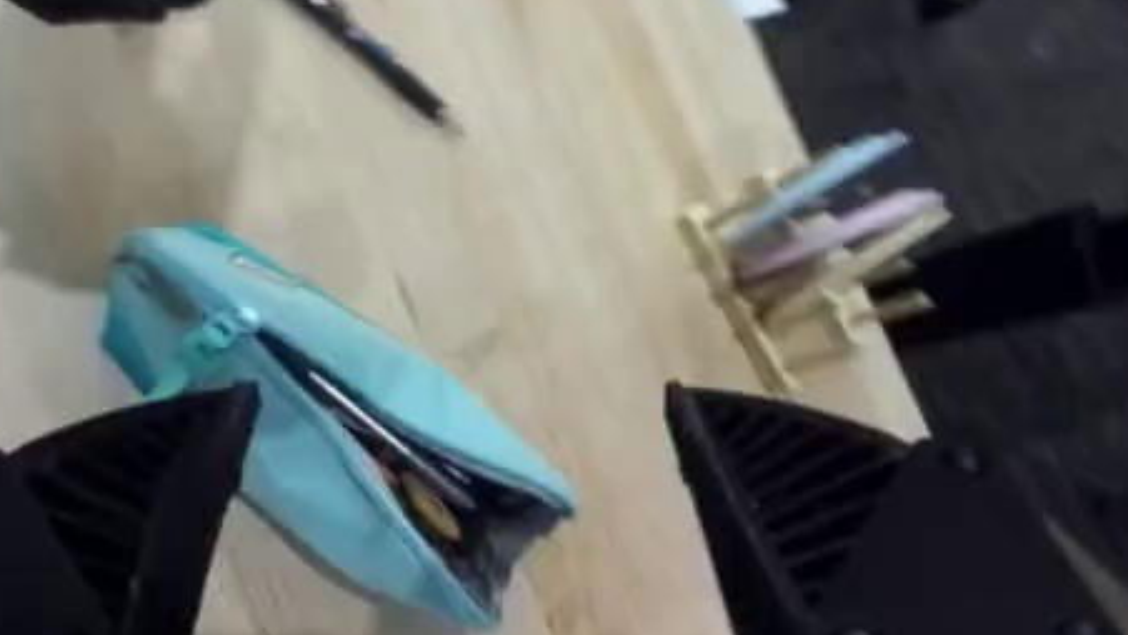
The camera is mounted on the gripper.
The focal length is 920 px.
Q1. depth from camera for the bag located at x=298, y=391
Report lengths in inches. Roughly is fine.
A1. 14 in

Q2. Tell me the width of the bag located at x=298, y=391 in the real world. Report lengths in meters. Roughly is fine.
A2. 0.10 m

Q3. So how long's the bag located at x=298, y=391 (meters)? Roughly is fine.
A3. 0.22 m

